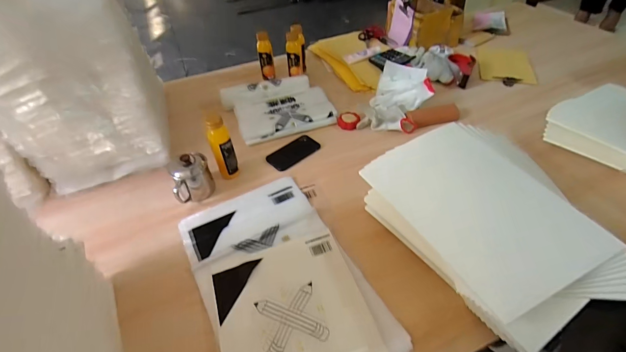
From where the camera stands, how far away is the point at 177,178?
72.1 centimetres

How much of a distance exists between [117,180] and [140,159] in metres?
0.083

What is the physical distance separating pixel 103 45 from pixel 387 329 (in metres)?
0.742

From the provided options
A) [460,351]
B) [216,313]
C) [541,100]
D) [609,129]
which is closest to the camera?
[460,351]

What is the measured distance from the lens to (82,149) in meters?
0.724

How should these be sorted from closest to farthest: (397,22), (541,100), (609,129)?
(609,129)
(541,100)
(397,22)

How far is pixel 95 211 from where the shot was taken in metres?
0.722

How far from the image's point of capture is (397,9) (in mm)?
1193

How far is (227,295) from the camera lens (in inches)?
23.01

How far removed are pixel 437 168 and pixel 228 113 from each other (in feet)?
2.086

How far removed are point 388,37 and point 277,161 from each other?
0.769 metres

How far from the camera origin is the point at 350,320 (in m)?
0.533

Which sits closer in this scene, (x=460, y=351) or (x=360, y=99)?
(x=460, y=351)

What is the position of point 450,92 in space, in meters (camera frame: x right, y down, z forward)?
(0.465, -0.283, 1.061)

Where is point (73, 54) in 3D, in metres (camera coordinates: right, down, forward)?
(-0.450, -0.229, 0.591)

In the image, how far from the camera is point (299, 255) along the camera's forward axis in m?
0.637

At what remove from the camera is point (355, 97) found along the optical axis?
1023 mm

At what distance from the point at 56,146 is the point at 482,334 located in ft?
3.020

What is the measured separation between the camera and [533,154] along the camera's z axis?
2.816 feet

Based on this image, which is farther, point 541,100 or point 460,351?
point 541,100

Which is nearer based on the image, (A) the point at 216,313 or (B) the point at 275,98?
(A) the point at 216,313

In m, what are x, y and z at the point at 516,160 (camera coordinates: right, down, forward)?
(0.425, -0.032, 0.654)

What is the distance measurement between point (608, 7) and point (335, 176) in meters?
2.366
